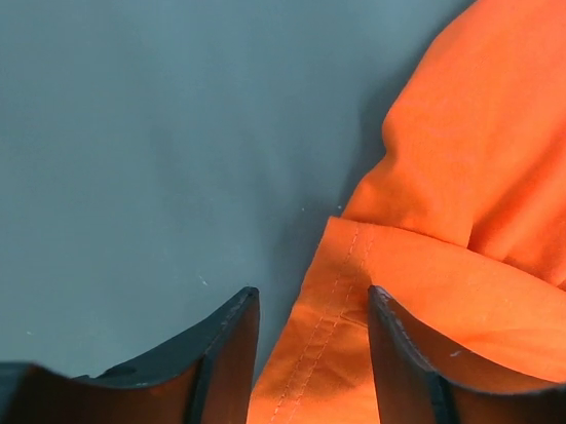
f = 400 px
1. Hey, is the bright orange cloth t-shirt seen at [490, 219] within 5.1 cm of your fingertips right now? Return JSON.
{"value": false}
